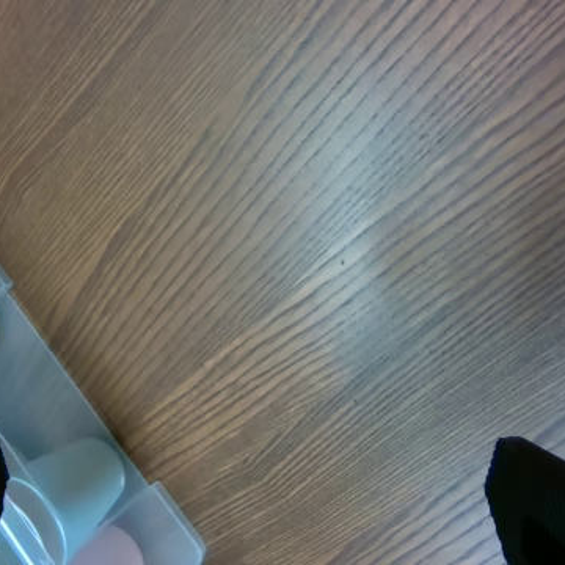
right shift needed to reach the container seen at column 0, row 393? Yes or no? no
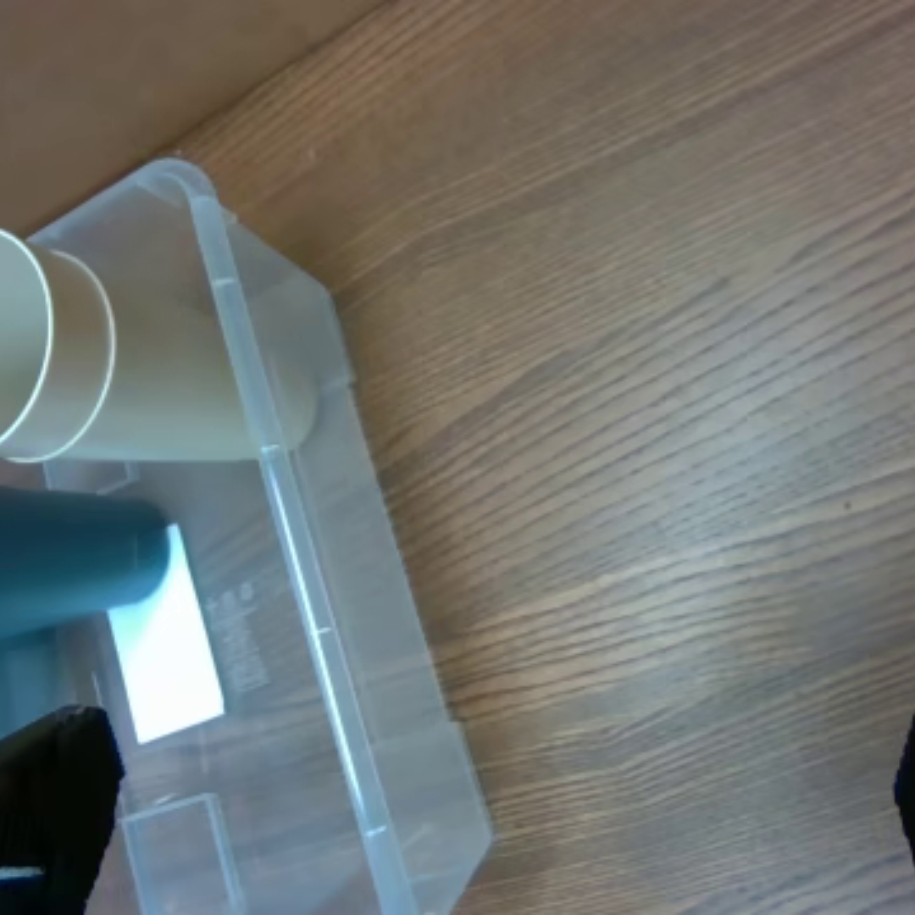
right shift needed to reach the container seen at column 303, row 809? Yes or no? no
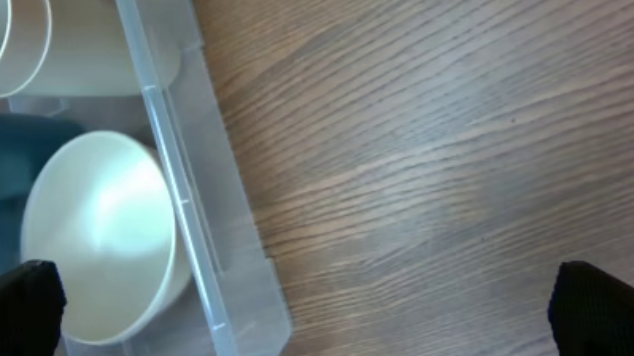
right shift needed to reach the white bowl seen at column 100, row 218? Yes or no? no
